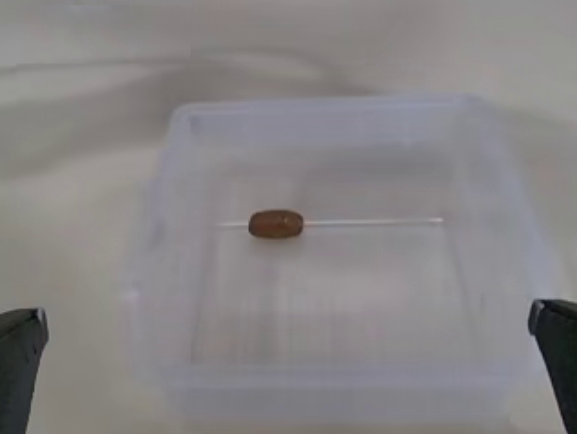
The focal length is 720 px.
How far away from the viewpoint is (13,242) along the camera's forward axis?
0.283 m

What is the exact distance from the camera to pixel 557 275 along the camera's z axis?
0.830 feet

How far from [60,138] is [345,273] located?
6.79 inches

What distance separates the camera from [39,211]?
0.299 metres

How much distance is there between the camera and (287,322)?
0.783 ft

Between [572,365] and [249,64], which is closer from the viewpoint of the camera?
[572,365]

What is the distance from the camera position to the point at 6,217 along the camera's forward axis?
0.977ft

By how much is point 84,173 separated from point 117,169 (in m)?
0.015

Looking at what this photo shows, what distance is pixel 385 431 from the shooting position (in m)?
0.203

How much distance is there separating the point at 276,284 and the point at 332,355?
0.038 metres

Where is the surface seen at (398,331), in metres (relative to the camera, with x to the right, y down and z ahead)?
(0.034, 0.037, 0.234)

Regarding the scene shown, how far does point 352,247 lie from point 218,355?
0.229 feet

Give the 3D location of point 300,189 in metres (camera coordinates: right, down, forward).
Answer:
(0.003, -0.011, 0.295)

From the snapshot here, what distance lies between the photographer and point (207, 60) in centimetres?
42.0

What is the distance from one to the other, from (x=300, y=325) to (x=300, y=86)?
0.601 ft

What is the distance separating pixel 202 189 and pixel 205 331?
6.8 cm

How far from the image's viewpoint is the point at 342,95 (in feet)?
1.238

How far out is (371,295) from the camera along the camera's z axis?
248 mm

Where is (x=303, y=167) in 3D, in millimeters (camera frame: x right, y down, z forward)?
(5, -20, 294)
